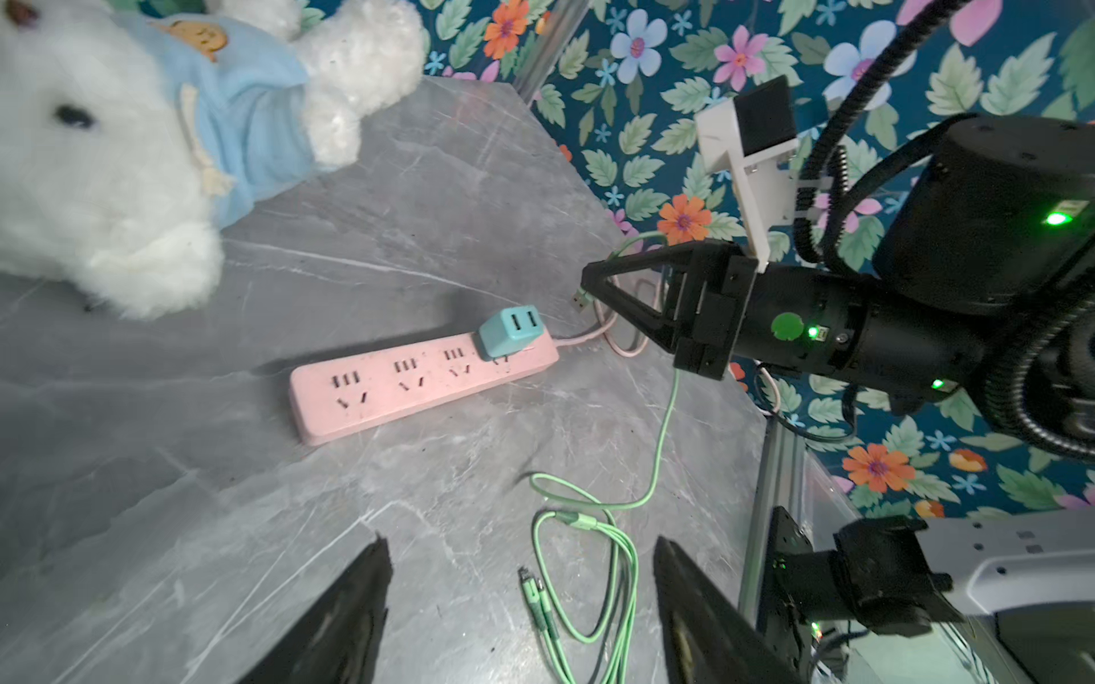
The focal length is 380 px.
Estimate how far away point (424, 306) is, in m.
0.350
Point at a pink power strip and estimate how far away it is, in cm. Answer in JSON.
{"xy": [351, 393], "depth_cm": 25.0}
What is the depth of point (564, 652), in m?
0.281
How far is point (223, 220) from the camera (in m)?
0.236
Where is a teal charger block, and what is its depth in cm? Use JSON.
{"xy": [507, 333], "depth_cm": 29.4}
